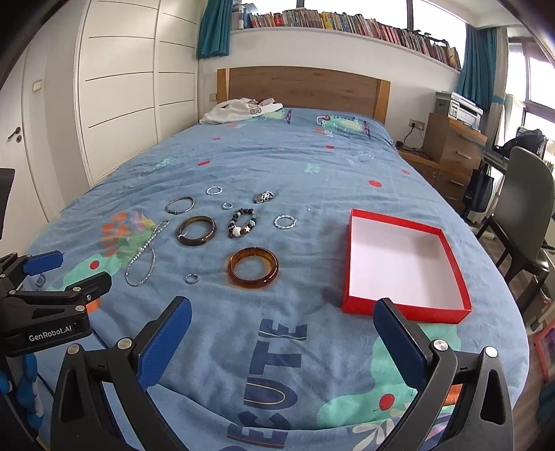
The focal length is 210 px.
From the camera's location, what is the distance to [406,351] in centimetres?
6.6

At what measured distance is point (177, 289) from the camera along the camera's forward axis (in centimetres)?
27.7

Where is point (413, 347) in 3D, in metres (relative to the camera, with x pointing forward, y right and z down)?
(0.062, 0.050, 0.042)

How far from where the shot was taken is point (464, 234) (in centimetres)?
41.6

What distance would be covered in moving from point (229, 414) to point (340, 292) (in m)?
0.215

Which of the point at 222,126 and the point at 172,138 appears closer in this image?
the point at 172,138

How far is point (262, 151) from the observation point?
0.744m

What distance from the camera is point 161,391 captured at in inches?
6.54

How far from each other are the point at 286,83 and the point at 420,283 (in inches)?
73.81

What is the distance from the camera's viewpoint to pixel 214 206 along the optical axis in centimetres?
44.4

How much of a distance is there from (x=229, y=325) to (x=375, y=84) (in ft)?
6.572

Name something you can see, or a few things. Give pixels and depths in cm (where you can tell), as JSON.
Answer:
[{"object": "red box", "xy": [451, 314], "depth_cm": 21.5}, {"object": "amber bangle", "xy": [253, 267]}, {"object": "long silver necklace", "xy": [144, 257]}, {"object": "small silver ring", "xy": [191, 278]}]

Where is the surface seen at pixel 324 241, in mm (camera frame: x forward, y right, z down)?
(362, 72, 8)

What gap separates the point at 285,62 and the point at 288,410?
213.3 centimetres

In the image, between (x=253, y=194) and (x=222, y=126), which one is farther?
(x=222, y=126)

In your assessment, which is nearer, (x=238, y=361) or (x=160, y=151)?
(x=238, y=361)

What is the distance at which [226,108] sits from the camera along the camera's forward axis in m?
1.411

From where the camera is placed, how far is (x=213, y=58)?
146.1 centimetres
